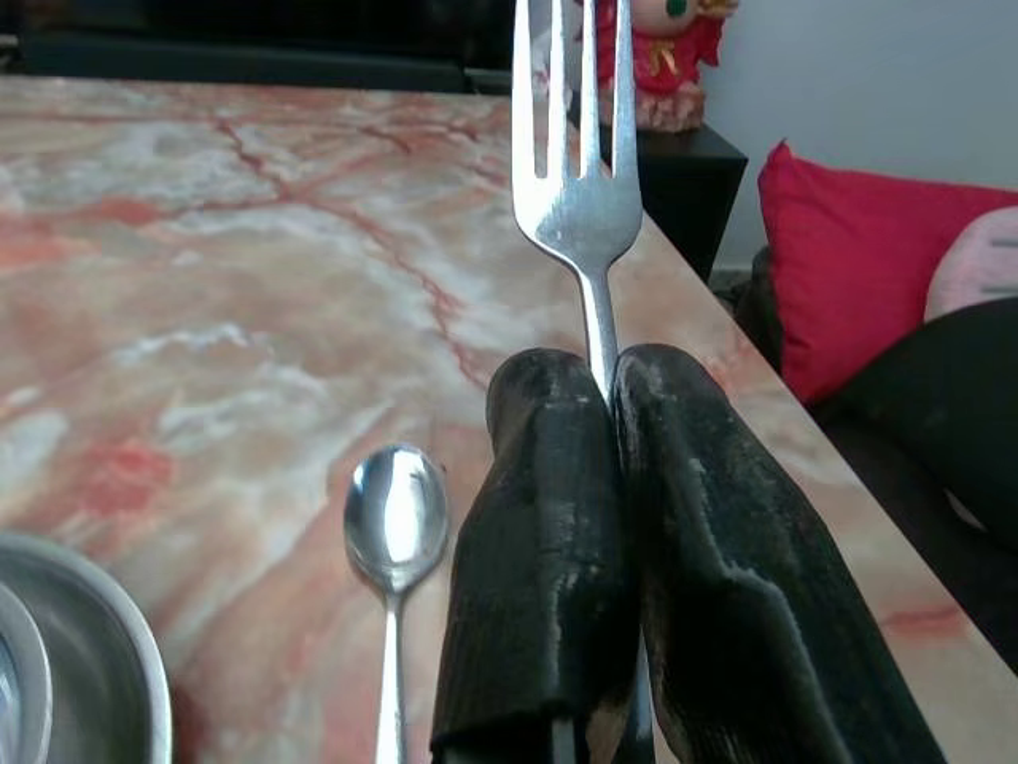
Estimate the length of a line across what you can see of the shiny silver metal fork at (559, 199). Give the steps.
Actual size ~ 2.3 cm
Endpoints: (514, 199), (640, 199)
Apparent size = 640 - 514 = 126 px
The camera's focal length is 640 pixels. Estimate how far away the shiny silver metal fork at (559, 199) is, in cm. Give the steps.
Distance from the camera = focal length * actual size / apparent size = 640 * 2.3 / 126 = 11.7 cm
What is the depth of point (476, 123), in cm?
73.9
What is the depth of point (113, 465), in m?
0.284
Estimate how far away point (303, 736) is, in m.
0.204
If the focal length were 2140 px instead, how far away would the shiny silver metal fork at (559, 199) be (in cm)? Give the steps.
Distance from the camera = focal length * actual size / apparent size = 2140 * 2.3 / 126 = 39.1 cm
